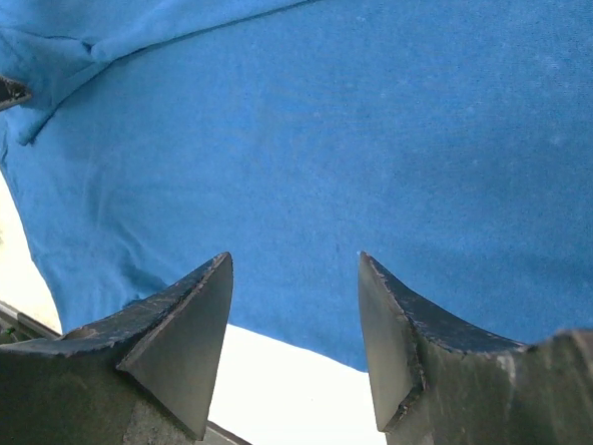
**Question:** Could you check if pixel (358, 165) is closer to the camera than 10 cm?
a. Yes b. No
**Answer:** b

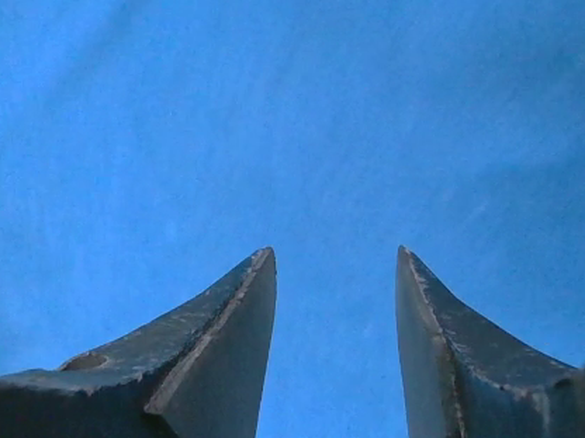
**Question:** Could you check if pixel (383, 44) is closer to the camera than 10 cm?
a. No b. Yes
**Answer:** a

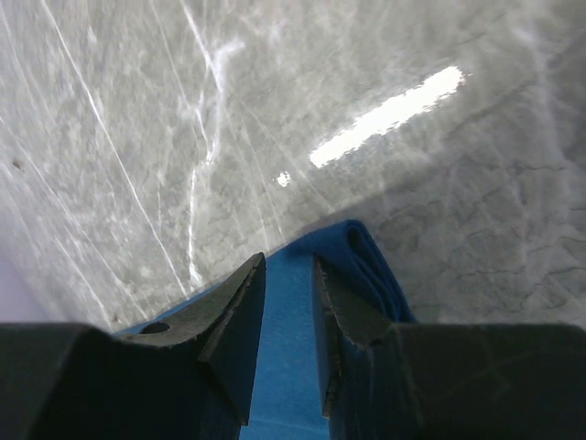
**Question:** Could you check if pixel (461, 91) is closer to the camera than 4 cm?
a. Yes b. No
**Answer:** b

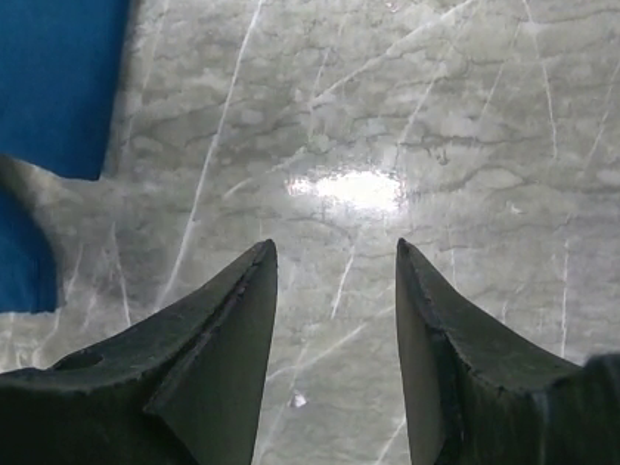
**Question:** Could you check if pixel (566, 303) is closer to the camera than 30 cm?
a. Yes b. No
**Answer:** a

